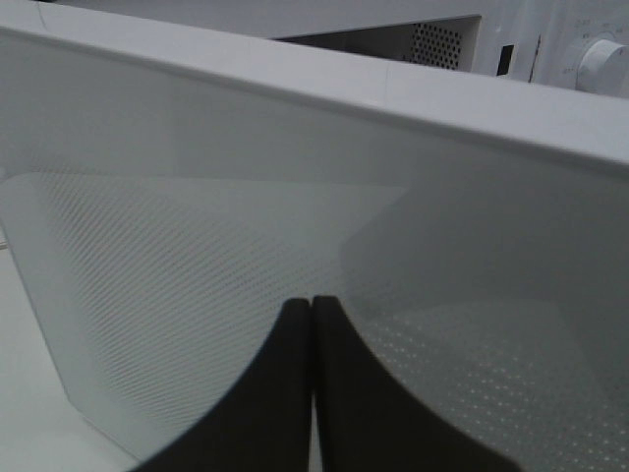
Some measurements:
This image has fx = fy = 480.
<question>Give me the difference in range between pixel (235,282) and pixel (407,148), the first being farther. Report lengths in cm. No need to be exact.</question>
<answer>Relative to the camera, pixel (235,282) is deeper than pixel (407,148) by 6 cm.</answer>
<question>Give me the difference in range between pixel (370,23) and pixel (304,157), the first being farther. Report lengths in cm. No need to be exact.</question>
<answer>Relative to the camera, pixel (370,23) is deeper than pixel (304,157) by 18 cm.</answer>
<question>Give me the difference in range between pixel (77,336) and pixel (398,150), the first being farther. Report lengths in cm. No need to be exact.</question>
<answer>Relative to the camera, pixel (77,336) is deeper than pixel (398,150) by 15 cm.</answer>
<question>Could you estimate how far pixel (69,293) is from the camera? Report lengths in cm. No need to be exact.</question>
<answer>The distance between the lens and pixel (69,293) is 23 cm.</answer>
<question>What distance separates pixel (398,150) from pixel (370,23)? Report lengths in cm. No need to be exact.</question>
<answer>From pixel (398,150) to pixel (370,23) it is 23 cm.</answer>
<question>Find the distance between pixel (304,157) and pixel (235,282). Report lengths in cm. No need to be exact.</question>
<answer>Taking depth into account, pixel (304,157) and pixel (235,282) are 6 cm apart.</answer>
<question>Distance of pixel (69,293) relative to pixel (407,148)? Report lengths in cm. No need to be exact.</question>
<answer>distance from pixel (407,148) to pixel (69,293) is roughly 20 cm</answer>
